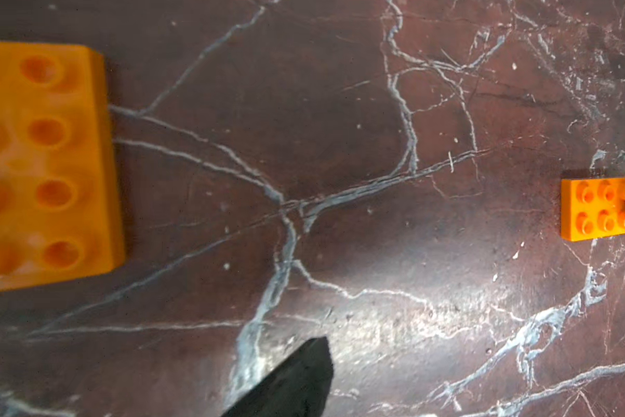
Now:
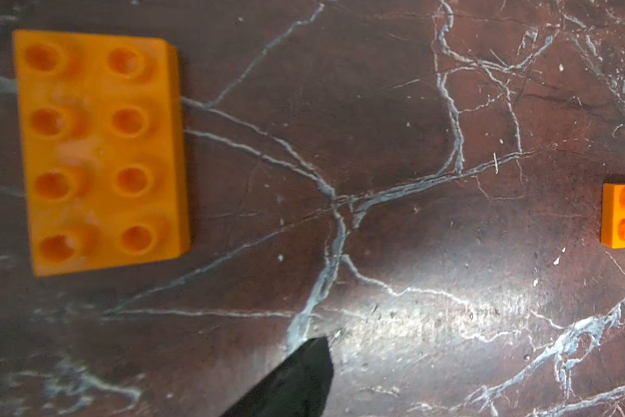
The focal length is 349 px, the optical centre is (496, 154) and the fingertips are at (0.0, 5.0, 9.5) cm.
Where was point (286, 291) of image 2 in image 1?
[234, 300]
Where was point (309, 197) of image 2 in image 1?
[255, 204]
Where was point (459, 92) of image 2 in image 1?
[410, 92]
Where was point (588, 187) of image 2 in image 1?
[545, 182]
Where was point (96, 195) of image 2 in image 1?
[14, 210]
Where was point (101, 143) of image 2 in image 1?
[17, 156]
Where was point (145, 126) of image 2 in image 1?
[68, 137]
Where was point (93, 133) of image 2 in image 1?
[9, 146]
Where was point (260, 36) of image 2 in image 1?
[196, 40]
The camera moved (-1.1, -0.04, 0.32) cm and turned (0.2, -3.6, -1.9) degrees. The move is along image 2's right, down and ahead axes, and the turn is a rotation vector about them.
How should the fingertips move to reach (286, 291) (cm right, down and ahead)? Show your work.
Same point in image 1: (234, 300)
Lens distortion: small
Without the rotation = (234, 300) rotated by (-0.2, 3.6, 1.9) degrees = (262, 287)
Parallax in x = 262 - 286 = -24 px
Pixels from centre = 262 - 496 = -234 px
Depth = (focal length · move right - pixels from centre · move ahead) / parallax = (349 · (-1.1) - (-234) · 0.32) / (-24) = (-383.9 - (-74.88)) / (-24) = -309.02 / (-24) = 12.9 cm
Right of the camera ≈ -7.8 cm
Down from the camera ≈ 4.7 cm
Offset = (right, down, depth) - fingertips = (-7.8, 4.7, 12.9) - (0.0, 5.0, 9.5) = (-7.8, -0.3, 3.4) cm
Between the fingers? no
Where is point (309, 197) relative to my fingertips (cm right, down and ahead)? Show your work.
Same point in image 1: (255, 204)
Lens distortion: small
Without the rotation = (255, 204) rotated by (-0.2, 3.6, 1.9) degrees = (285, 196)
Parallax in x = 285 - 309 = -24 px
Pixels from centre = 285 - 496 = -211 px
Depth = (focal length · move right - pixels from centre · move ahead) / parallax = (349 · (-1.1) - (-211) · 0.32) / (-24) = (-383.9 - (-67.52)) / (-24) = -316.38 / (-24) = 13.2 cm
Right of the camera = (x - centre x) · depth / focal length = (309 - 496) · 13.2 / 349 = -7.1 cm
Down from the camera = (y - centre y) · depth / focal length = (197 - 154) · 13.2 / 349 = 1.6 cm
Offset = (right, down, depth) - fingertips = (-7.1, 1.6, 13.2) - (0.0, 5.0, 9.5) = (-7.1, -3.4, 3.7) cm
Between the fingers? no
